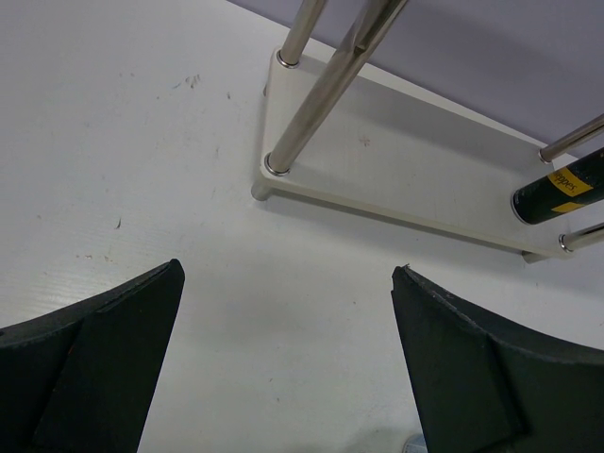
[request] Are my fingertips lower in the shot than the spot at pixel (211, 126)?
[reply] Yes.
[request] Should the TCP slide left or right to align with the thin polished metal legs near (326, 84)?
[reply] It's right for the thin polished metal legs near (326, 84).
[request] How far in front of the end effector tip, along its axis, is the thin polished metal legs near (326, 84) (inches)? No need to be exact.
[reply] Close to 7 inches.
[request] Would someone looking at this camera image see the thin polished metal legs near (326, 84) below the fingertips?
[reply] No.
